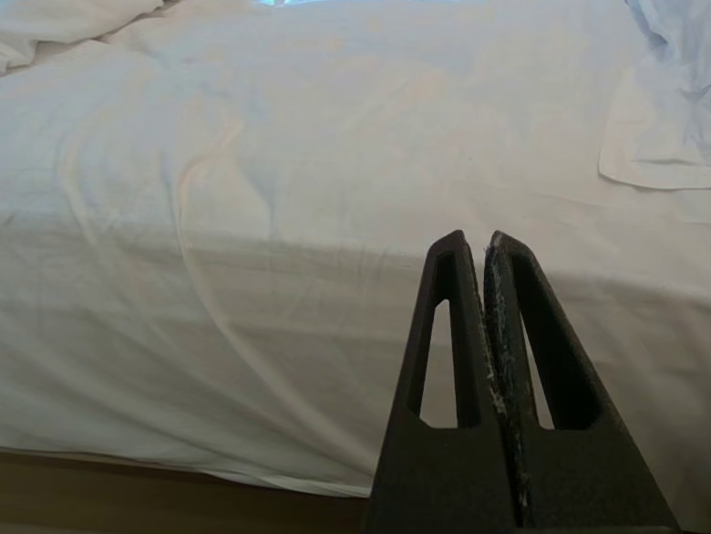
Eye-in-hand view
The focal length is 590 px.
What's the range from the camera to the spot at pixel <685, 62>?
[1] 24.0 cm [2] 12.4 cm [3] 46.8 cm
3

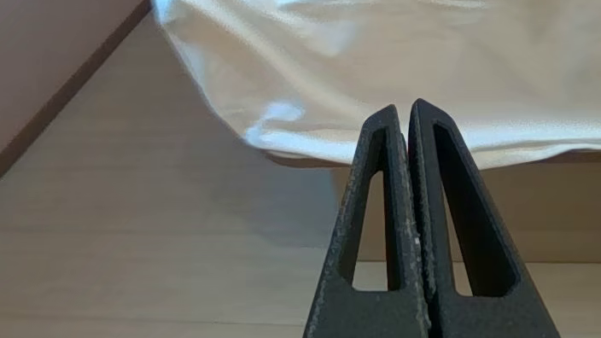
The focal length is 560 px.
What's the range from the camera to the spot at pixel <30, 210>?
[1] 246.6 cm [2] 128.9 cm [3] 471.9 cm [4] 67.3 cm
2

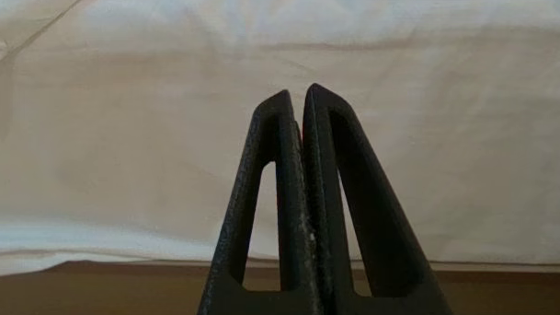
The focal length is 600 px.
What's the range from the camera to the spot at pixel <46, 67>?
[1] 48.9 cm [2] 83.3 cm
1

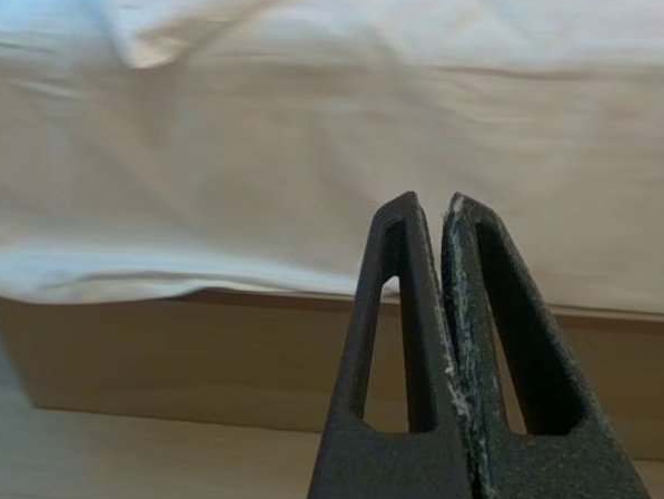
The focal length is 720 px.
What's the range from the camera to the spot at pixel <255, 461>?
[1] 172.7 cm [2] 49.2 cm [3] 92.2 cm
3

